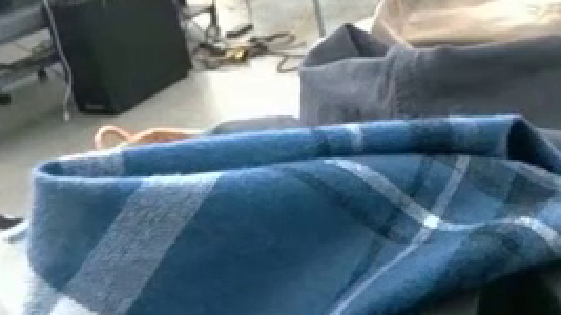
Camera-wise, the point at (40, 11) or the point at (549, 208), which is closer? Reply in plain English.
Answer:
That would be the point at (549, 208).
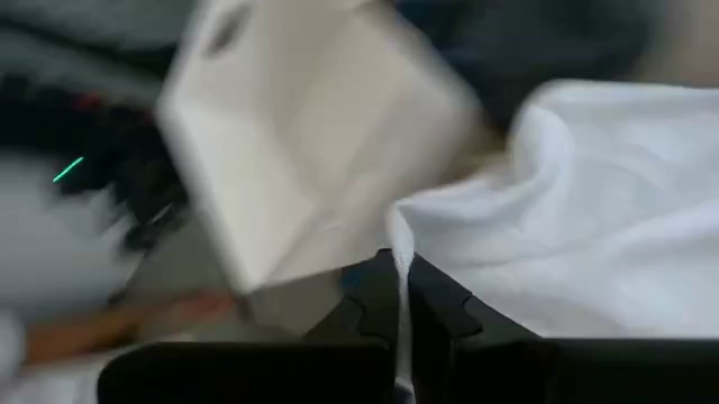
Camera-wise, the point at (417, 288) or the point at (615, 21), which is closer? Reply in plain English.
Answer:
That would be the point at (417, 288).
